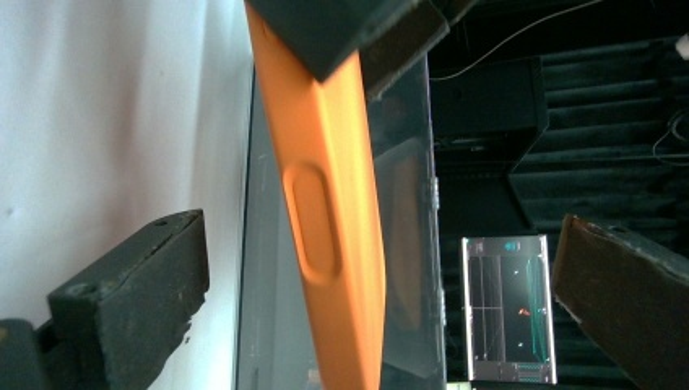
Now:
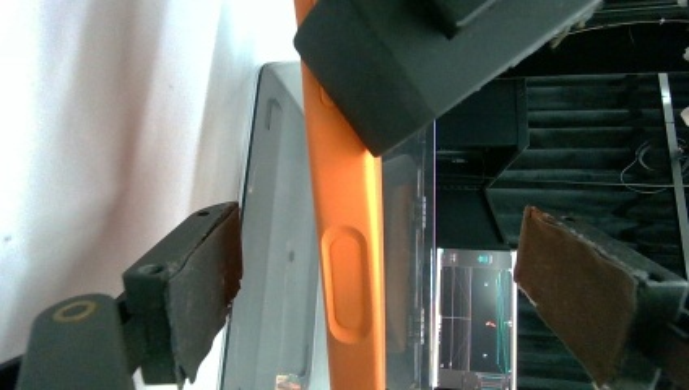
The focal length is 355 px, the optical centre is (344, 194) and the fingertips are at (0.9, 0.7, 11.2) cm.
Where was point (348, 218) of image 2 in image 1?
[306, 153]
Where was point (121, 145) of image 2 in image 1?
[116, 131]
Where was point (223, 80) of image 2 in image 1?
[217, 66]
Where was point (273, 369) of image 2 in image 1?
[300, 361]
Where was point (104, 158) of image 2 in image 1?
[101, 145]
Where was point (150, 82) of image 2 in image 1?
[140, 68]
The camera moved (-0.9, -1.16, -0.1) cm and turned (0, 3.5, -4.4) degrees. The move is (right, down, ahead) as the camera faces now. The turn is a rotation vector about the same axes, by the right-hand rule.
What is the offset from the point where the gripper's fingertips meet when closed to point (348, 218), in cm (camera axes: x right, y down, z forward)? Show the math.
Same point in image 1: (306, 153)
Lens distortion: small
Corrected for the turn = (306, 153) rotated by (0, -3.5, 4.4) degrees = (287, 149)
Parallax in y = 149 − 218 = -69 px
Pixels from centre = 149 − 194 = -45 px
Depth = (focal length × move down − pixels from centre × move ahead) ÷ parallax = (355 × (-1.16) − (-45) × (-0.1)) ÷ (-69) = (-411.8 − 4.5) ÷ (-69) = -416.3 ÷ (-69) = 6.0 cm
Right of the camera = (x − centre x) × depth ÷ focal length = (348 − 344) × 6.0 ÷ 355 = 0.1 cm
Down from the camera = (y − centre y) × depth ÷ focal length = (218 − 194) × 6.0 ÷ 355 = 0.4 cm
From the fingertips = (right, down, depth) − fingertips = (0.1, 0.4, 6.0) − (0.9, 0.7, 11.2) = (-0.8, -0.3, -5.2) cm
Between the fingers? no
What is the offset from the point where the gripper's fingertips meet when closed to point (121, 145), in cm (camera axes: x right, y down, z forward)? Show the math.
Same point in image 1: (116, 131)
Lens distortion: small
Corrected for the turn = (116, 131) rotated by (0, -3.5, 4.4) degrees = (90, 109)
Parallax in y = 109 − 145 = -36 px
Pixels from centre = 109 − 194 = -85 px
Depth = (focal length × move down − pixels from centre × move ahead) ÷ parallax = (355 × (-1.16) − (-85) × (-0.1)) ÷ (-36) = (-411.8 − 8.5) ÷ (-36) = -420.3 ÷ (-36) = 11.7 cm
Right of the camera = (x − centre x) × depth ÷ focal length = (121 − 344) × 11.7 ÷ 355 = -7.3 cm
Down from the camera = (y − centre y) × depth ÷ focal length = (145 − 194) × 11.7 ÷ 355 = -1.6 cm
From the fingertips = (right, down, depth) − fingertips = (-7.3, -1.6, 11.7) − (0.9, 0.7, 11.2) = (-8.2, -2.3, 0.5) cm
Between the fingers? no
